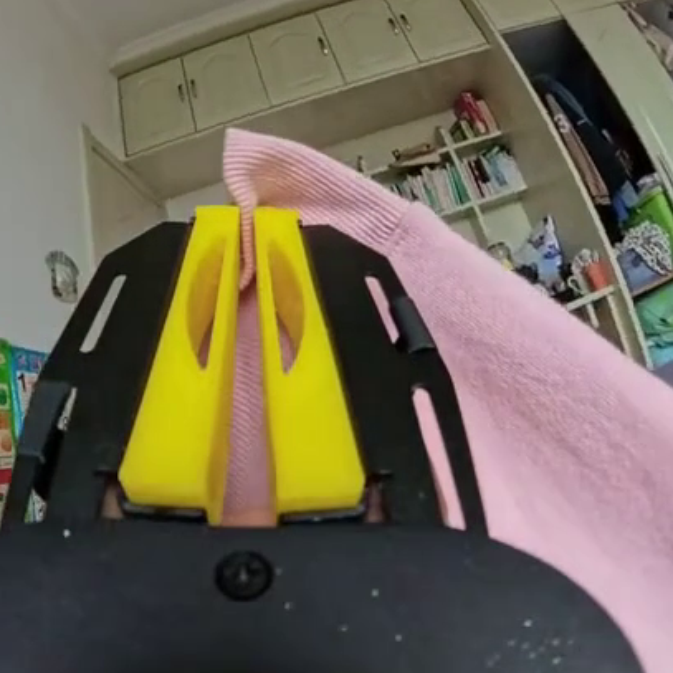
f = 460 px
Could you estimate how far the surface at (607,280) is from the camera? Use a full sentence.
In camera coordinates, the surface at (607,280) has a depth of 3.03m.
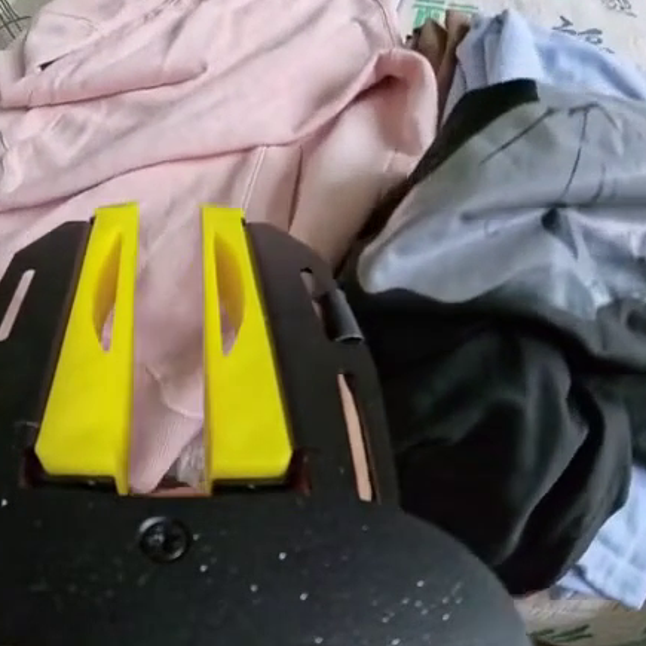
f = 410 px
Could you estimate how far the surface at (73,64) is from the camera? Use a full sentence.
In camera coordinates, the surface at (73,64) has a depth of 0.52m.
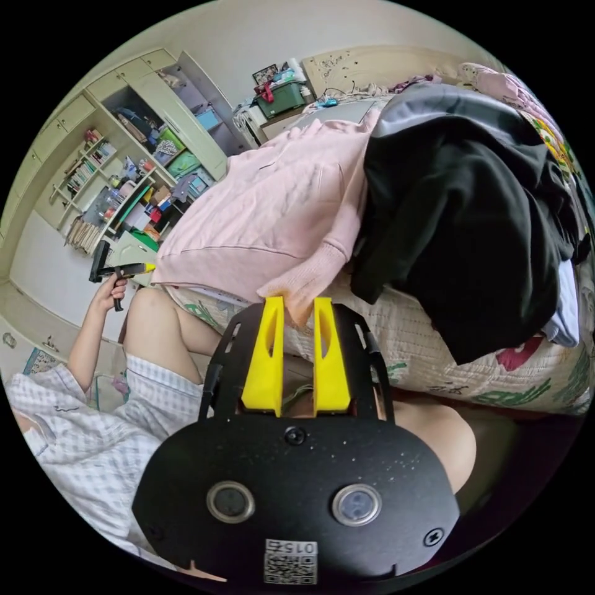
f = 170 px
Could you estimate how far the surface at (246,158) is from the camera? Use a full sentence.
In camera coordinates, the surface at (246,158) has a depth of 0.88m.
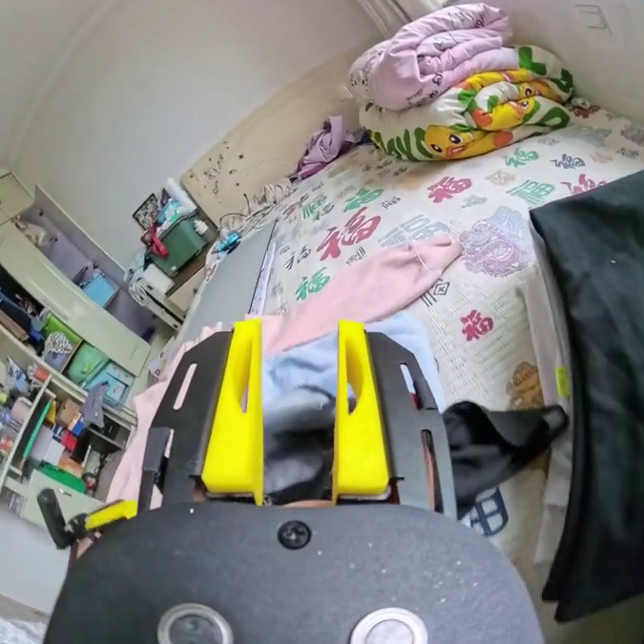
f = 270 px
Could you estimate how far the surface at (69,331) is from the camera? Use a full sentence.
In camera coordinates, the surface at (69,331) has a depth of 2.70m.
